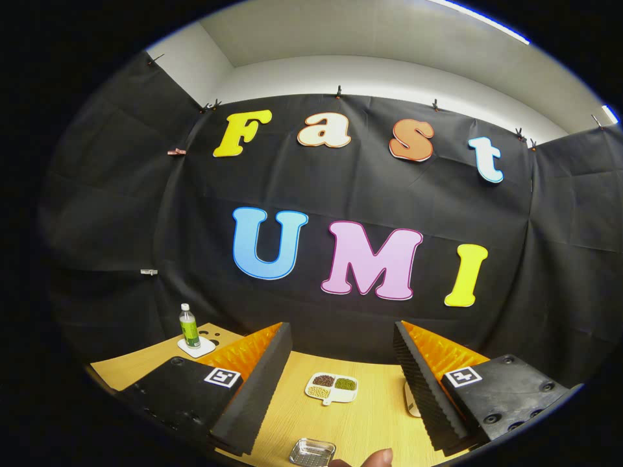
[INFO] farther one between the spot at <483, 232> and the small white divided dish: the spot at <483, 232>
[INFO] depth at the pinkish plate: not found
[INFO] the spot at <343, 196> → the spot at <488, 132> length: 0.87m
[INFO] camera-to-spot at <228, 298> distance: 0.87m
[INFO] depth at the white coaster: 0.61m
